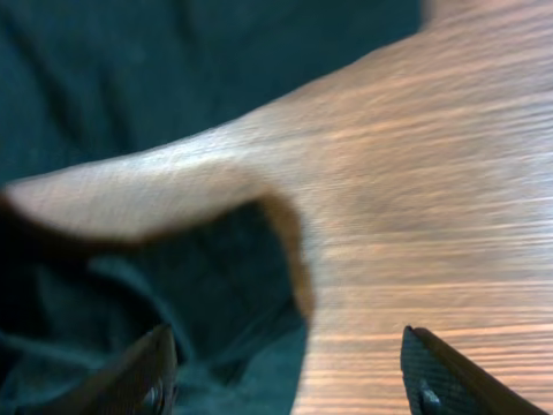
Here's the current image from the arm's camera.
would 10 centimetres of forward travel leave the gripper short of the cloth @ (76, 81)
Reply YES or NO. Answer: NO
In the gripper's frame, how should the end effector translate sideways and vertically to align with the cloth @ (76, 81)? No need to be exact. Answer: left: 0.08 metres, up: 0.06 metres
